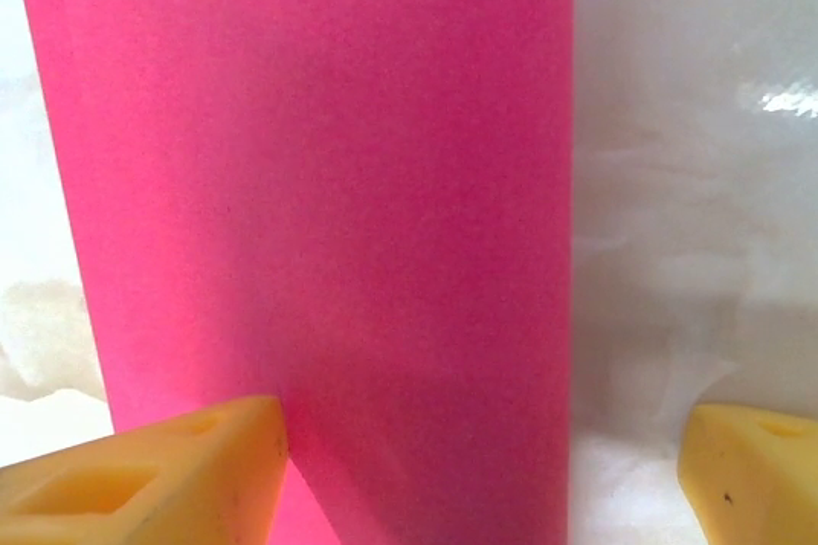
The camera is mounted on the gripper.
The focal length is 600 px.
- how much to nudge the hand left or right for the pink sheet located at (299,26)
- 2.6 centimeters to the left
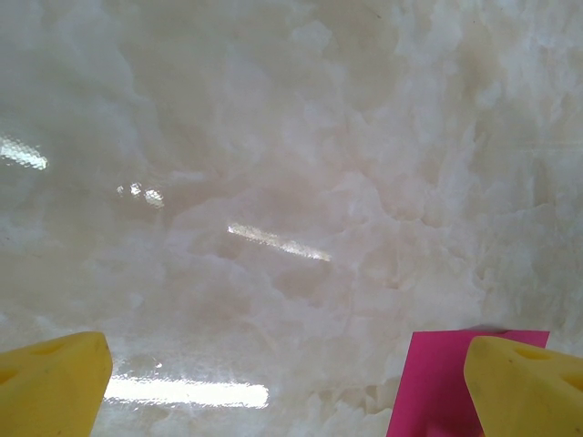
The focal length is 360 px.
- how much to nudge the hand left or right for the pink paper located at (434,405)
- 10.7 centimeters to the right
